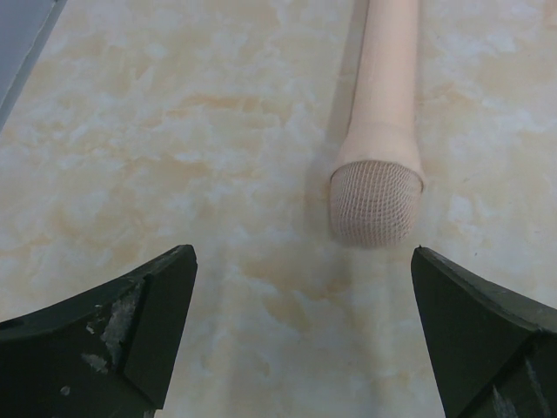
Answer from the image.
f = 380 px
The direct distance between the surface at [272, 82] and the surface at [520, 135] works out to 6.4 inches.
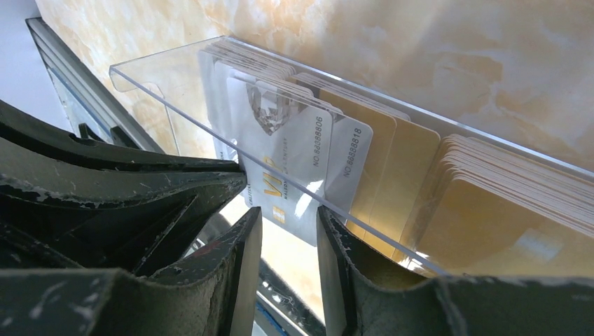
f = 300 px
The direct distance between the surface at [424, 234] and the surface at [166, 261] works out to 4.6 inches.
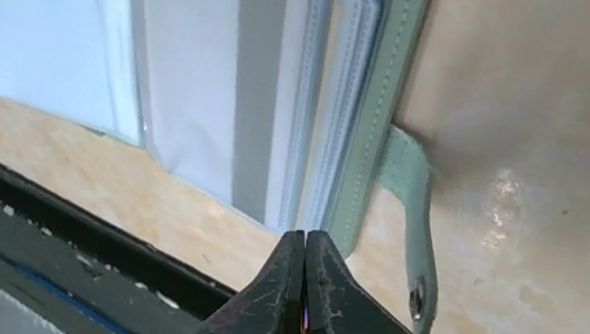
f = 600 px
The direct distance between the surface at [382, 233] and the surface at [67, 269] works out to 9.7 inches.
